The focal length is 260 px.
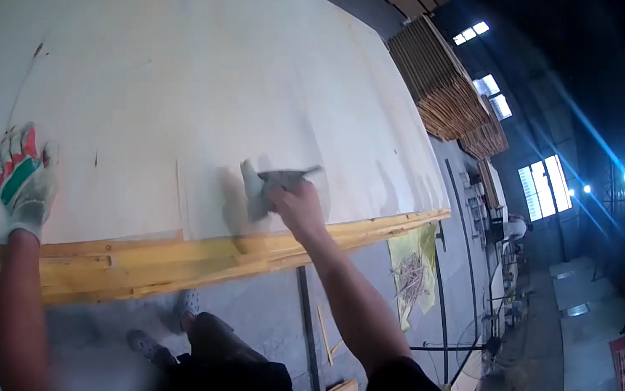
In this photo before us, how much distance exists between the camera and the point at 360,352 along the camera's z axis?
0.358m

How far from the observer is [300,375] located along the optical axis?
1459mm

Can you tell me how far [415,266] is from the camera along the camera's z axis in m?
2.697

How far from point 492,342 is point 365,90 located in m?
2.143

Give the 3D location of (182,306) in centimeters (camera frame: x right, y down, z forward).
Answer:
(-67.7, 58.2, 114.4)

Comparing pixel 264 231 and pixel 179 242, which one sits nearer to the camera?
pixel 179 242

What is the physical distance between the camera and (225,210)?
1.520ft

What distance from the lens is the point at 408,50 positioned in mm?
2876

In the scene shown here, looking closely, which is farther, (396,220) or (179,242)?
(396,220)

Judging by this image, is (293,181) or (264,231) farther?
(264,231)

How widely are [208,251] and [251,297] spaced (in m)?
1.183

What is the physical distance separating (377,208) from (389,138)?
331mm

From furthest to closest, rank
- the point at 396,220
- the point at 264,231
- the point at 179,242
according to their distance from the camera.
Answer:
the point at 396,220 → the point at 264,231 → the point at 179,242

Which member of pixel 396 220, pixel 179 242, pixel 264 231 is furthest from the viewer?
pixel 396 220

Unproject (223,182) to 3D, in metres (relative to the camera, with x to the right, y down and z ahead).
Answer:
(-0.172, -0.026, 0.482)

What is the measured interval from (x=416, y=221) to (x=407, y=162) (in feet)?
0.792

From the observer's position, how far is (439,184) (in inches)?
44.94

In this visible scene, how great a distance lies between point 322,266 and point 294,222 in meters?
0.082

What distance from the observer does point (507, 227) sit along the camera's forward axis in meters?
4.460

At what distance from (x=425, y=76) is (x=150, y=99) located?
3.178m

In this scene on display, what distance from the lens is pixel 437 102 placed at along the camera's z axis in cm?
307.8

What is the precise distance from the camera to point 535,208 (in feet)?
25.574

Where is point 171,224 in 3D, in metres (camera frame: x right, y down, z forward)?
(-0.236, 0.048, 0.387)
